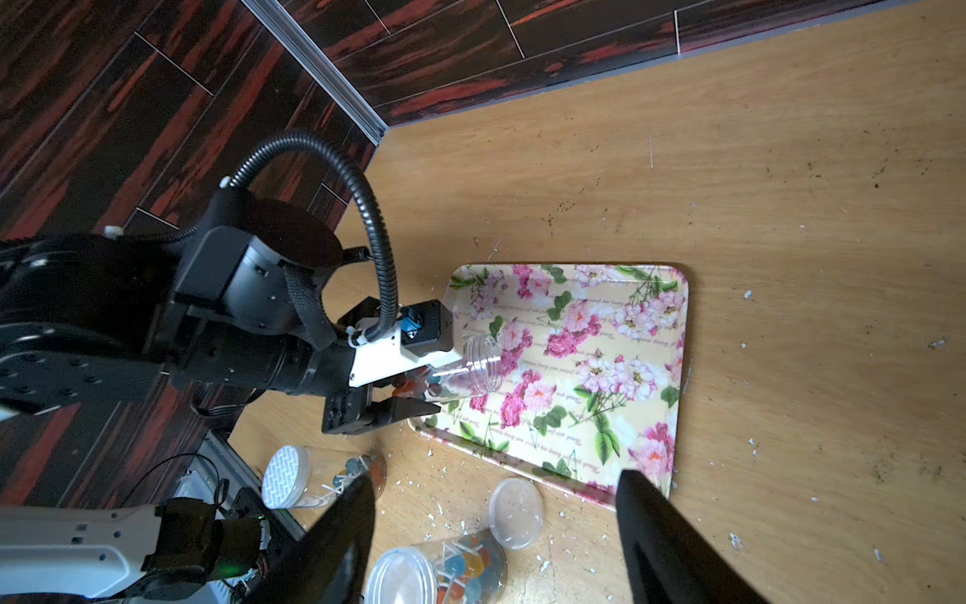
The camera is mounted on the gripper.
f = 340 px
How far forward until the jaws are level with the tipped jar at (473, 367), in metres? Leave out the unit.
0.161

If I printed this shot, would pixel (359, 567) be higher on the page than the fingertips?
no

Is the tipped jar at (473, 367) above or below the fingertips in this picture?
above

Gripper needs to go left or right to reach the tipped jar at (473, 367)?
left

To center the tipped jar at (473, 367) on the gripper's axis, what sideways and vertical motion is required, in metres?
0.015 left, then 0.081 down

